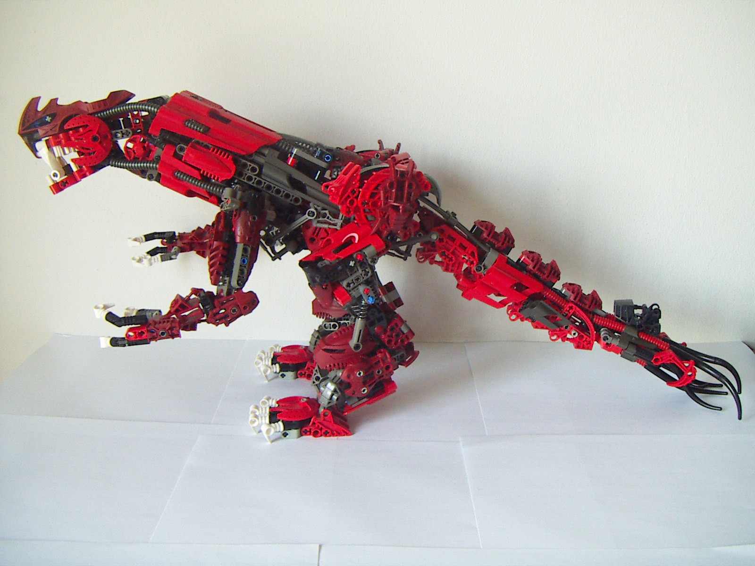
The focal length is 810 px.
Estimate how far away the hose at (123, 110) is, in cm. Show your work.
Endpoints: (96, 113), (160, 107)
Actual span ≈ 5.2 cm
Span in the image = √((160 − 96)² + (113 − 107)²) = 64 px
Depth = focal length × actual span ÷ span in the image = 810 × 5.2 ÷ 64 = 65.8 cm
